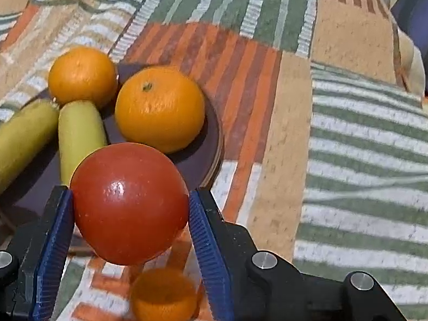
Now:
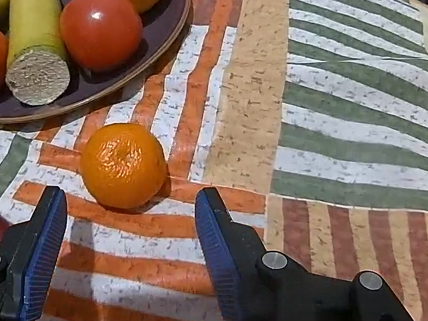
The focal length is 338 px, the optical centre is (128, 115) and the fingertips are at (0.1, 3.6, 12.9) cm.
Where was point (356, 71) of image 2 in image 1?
[362, 205]
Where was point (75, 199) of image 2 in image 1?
[122, 320]
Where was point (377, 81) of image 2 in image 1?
[380, 211]
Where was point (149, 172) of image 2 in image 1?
[183, 310]
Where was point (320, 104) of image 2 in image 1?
[327, 238]
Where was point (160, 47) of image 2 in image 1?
[197, 188]
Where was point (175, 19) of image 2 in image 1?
[210, 159]
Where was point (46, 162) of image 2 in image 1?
[97, 287]
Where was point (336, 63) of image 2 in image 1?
[345, 199]
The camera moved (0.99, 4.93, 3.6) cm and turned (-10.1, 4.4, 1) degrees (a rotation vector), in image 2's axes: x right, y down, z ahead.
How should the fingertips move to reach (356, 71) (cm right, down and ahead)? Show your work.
Match in image 1: (362, 205)
Lens distortion: too large to triangulate
Depth ≈ 16.3 cm
Right of the camera ≈ 13.3 cm
Down from the camera ≈ -2.6 cm
From the fingertips = (right, down, depth) − fingertips = (13.3, -2.6, 16.3) − (0.1, 3.6, 12.9) = (13.2, -6.2, 3.4) cm
Between the fingers? no
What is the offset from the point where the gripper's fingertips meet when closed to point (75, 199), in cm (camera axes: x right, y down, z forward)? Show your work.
Match in image 1: (122, 320)
Lens distortion: too large to triangulate
Depth ≈ 15.4 cm
Right of the camera ≈ -2.5 cm
Down from the camera ≈ 4.0 cm
From the fingertips = (right, down, depth) − fingertips = (-2.5, 4.0, 15.4) − (0.1, 3.6, 12.9) = (-2.6, 0.4, 2.5) cm
Between the fingers? no
